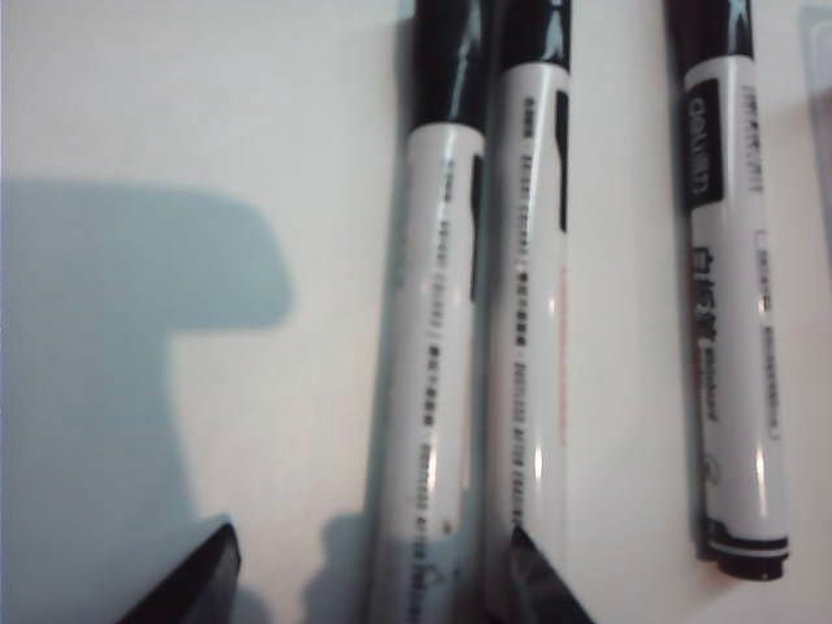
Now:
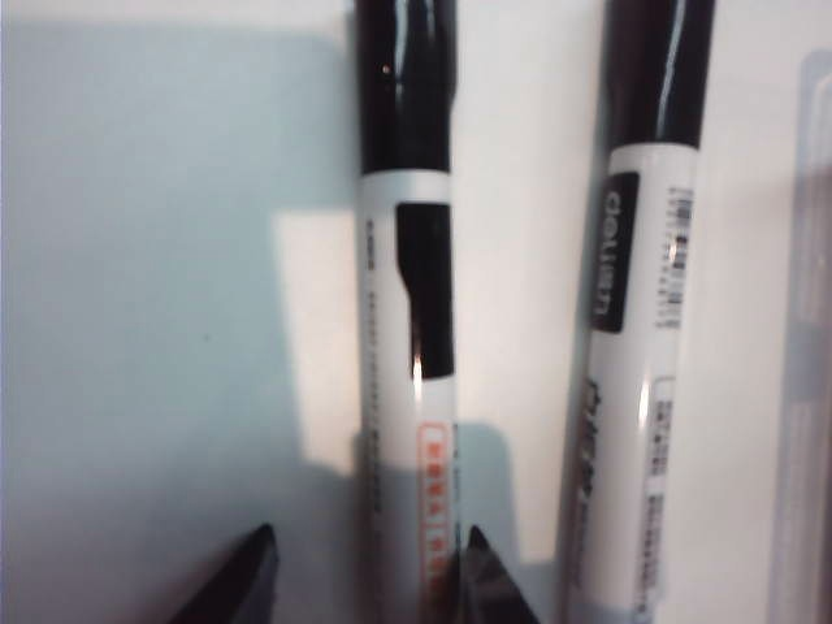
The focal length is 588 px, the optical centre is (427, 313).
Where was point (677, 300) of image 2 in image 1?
[760, 171]
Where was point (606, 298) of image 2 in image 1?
[704, 178]
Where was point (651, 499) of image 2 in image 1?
[767, 330]
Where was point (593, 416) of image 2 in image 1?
[706, 274]
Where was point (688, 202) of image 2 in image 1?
[755, 97]
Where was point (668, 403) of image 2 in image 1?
[766, 252]
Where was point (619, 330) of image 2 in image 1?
[722, 198]
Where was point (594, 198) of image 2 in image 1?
[675, 115]
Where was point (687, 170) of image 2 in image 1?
[750, 75]
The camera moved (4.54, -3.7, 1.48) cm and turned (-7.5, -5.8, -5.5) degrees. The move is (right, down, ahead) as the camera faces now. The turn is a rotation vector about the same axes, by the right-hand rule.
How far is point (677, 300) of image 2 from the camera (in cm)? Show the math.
Same point in image 1: (760, 171)
Lens distortion: small
With the camera's turn undone = (760, 171) rotated by (7.5, 5.8, 5.5) degrees = (877, 113)
Shift in x = 877 - 677 = 200 px
Pixels from centre = 877 - 427 = 450 px
Depth = (focal length * move right - pixels from centre * move ahead) / shift = (588 * 4.54 - 450 * 1.48) / 200 = (2669.52 - 666) / 200 = 2003.52 / 200 = 10.0 cm
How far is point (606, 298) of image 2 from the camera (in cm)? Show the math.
Same point in image 1: (704, 178)
Lens distortion: small
With the camera's turn undone = (704, 178) rotated by (7.5, 5.8, 5.5) degrees = (810, 117)
Shift in x = 810 - 606 = 204 px
Pixels from centre = 810 - 427 = 383 px
Depth = (focal length * move right - pixels from centre * move ahead) / shift = (588 * 4.54 - 383 * 1.48) / 204 = (2669.52 - 566.84) / 204 = 2102.68 / 204 = 10.3 cm
